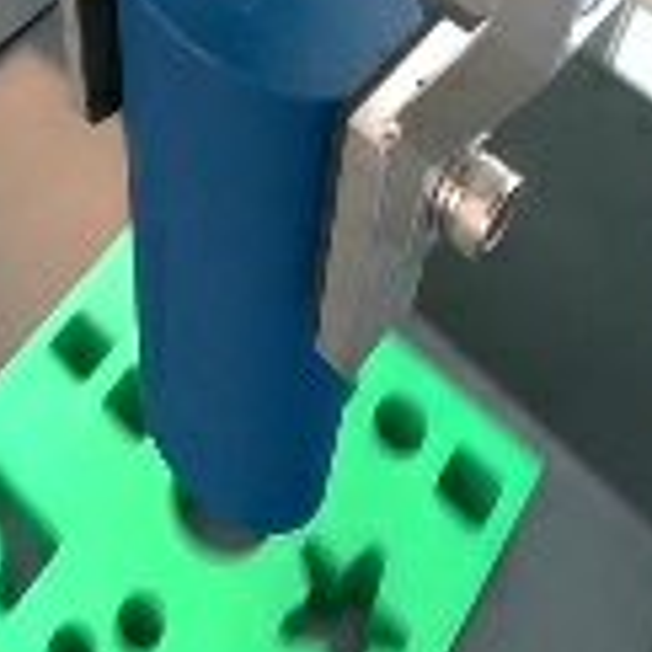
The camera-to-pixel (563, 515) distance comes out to 47.4 cm.
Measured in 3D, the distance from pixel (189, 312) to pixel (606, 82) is 32.1 cm.
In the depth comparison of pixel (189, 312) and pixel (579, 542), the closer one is pixel (189, 312).
